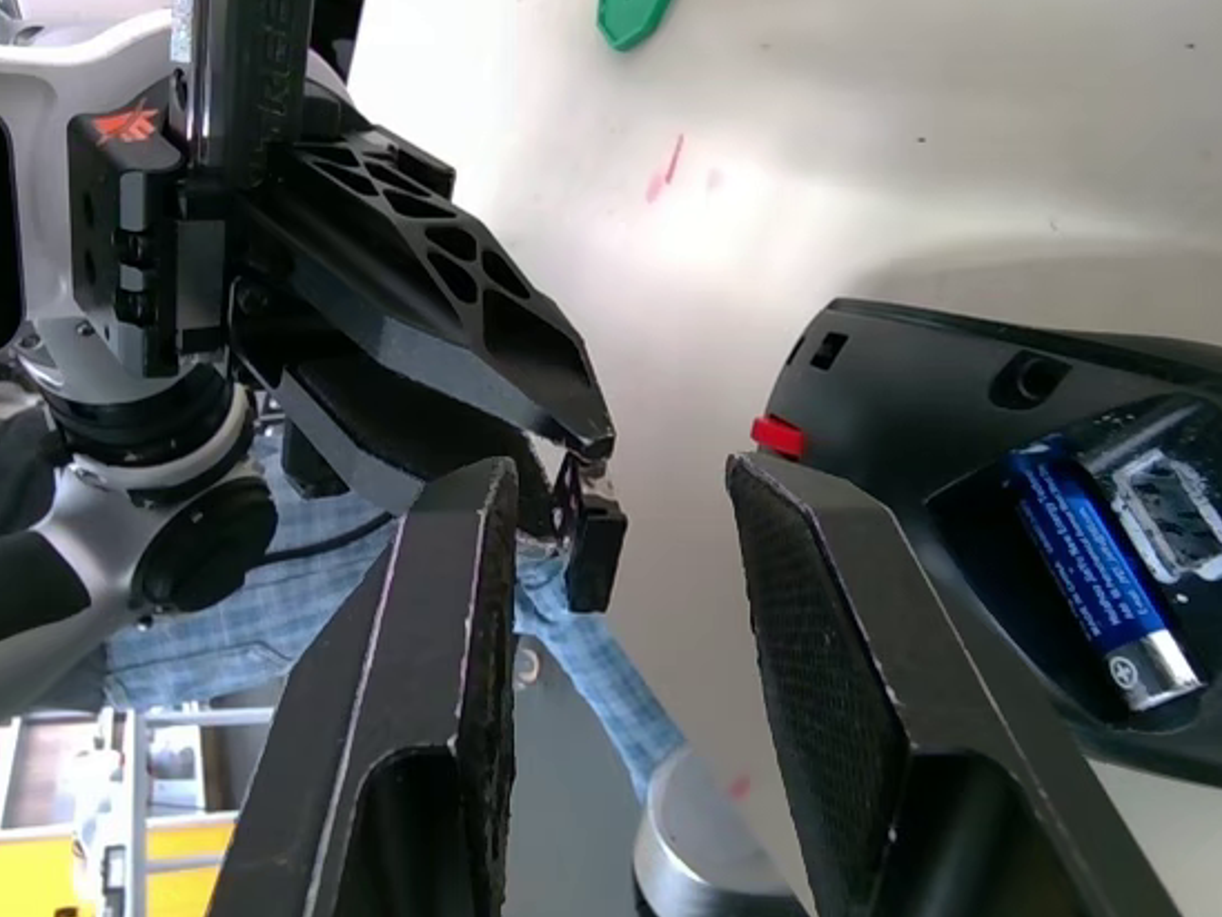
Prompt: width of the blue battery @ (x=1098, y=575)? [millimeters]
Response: Approx. 11 mm

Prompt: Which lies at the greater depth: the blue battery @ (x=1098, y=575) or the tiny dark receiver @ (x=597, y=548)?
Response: The blue battery

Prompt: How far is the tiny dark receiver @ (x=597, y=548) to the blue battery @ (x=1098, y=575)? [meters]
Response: Approx. 0.074 m

